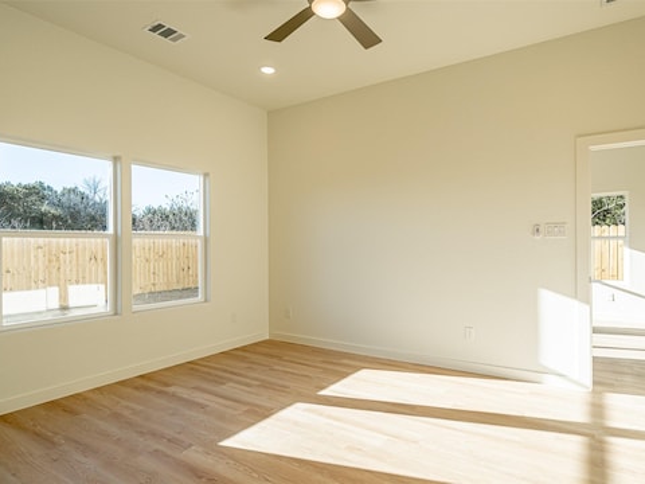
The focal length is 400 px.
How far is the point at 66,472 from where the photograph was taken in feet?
7.70

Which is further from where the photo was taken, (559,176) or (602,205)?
(602,205)

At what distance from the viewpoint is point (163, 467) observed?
2350 mm

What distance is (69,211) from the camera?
369 centimetres

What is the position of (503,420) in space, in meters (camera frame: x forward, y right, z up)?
(2.73, 1.30, -1.27)

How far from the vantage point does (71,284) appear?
12.1ft

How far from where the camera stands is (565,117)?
3.37 m

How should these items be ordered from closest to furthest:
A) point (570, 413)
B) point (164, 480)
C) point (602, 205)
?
1. point (164, 480)
2. point (570, 413)
3. point (602, 205)

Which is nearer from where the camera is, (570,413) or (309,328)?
(570,413)

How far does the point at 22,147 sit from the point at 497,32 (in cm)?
407

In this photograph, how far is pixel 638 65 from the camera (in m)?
3.04

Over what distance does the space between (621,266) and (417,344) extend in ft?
15.8

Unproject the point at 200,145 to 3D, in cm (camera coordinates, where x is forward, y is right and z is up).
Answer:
(466, -137, 110)

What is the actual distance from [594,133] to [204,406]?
3.93 m

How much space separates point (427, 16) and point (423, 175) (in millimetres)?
1528

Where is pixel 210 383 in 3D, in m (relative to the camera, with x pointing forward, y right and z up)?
(3.71, -1.01, -1.29)

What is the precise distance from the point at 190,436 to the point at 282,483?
893 mm

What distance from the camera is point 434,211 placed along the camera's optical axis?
161 inches

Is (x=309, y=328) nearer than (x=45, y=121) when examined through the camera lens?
No

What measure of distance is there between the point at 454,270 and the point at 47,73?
4.02 m

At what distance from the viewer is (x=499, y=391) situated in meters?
3.28

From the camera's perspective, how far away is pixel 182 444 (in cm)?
260

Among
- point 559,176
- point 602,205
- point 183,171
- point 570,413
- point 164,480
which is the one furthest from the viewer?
point 602,205
